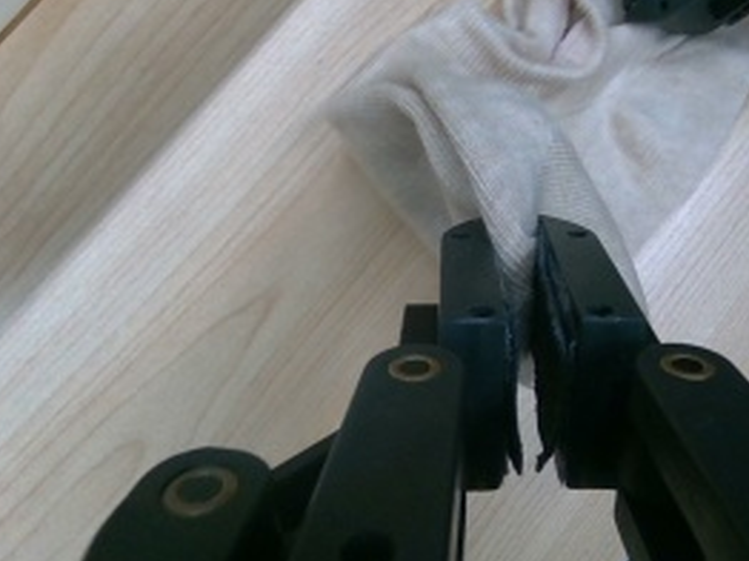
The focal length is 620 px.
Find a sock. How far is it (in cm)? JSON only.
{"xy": [536, 121], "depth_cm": 12.7}
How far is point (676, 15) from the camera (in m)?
0.154
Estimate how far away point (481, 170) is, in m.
0.107
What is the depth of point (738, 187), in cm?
18.4
